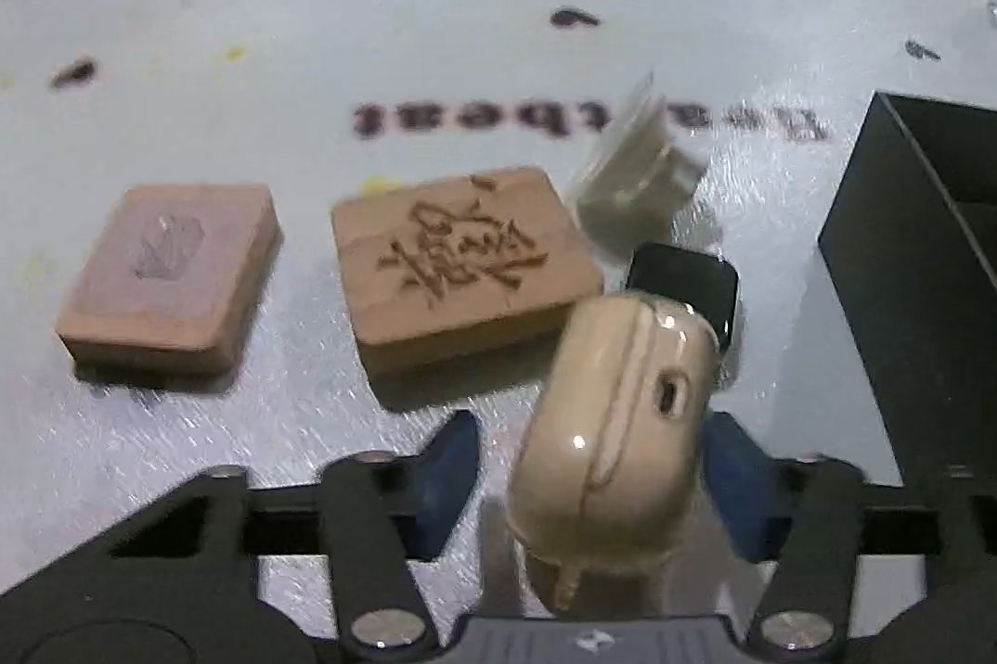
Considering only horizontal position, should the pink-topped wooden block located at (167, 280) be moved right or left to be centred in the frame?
right
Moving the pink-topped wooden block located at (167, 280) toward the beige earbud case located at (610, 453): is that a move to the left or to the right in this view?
right
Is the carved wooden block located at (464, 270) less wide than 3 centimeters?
no
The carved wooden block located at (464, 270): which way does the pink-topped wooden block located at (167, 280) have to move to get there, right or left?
right
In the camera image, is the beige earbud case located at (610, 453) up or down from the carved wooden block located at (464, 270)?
down
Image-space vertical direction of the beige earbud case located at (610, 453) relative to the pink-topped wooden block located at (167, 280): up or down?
down
